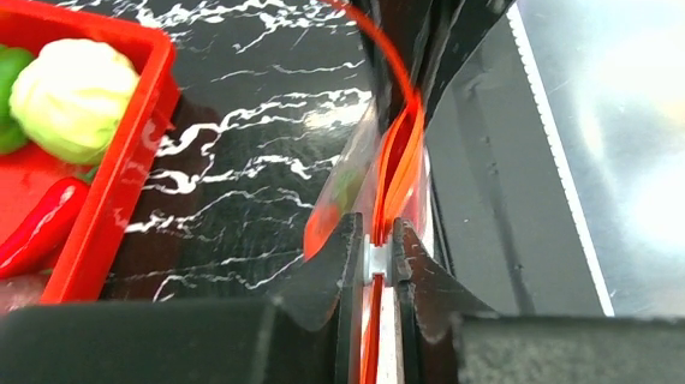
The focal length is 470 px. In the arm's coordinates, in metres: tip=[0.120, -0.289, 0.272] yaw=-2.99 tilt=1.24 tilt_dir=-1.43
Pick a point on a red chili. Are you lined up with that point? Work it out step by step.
Red chili: pixel (43, 229)
Going straight down, the gripper lands at: (380, 231)
Offset right in the picture ≈ -0.255 m
Offset up in the picture ≈ 0.049 m
Picture right, in the arm's axes = (cos(yaw), sin(yaw)) = (cos(-2.99), sin(-2.99)) = (-0.989, -0.151)
Picture up, in the arm's axes = (-sin(yaw), cos(yaw)) = (0.151, -0.989)
Move = offset right × picture right + offset up × picture up = -0.255 × (-0.989, -0.151) + 0.049 × (0.151, -0.989) = (0.260, -0.010) m
Goal = tip + move = (0.120, -0.289) + (0.260, -0.010) = (0.380, -0.299) m
Length of the move = √(0.260² + (-0.010)²) = 0.260 m
Lined up (within 0.02 m)? 0.260 ≥ 0.02, so no
